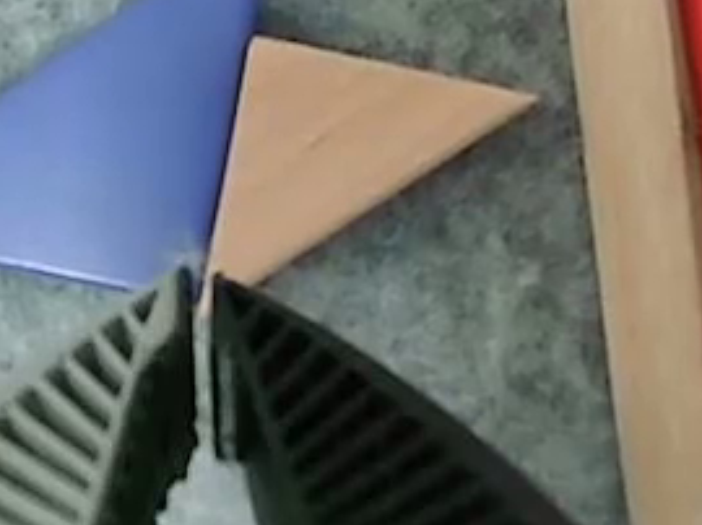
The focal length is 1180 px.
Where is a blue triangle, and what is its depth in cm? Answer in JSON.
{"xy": [74, 157], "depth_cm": 12.8}
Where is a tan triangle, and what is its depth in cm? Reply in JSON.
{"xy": [334, 133], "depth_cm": 12.6}
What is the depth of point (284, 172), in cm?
12.7
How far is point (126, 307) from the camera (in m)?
0.12
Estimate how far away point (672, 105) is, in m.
0.13
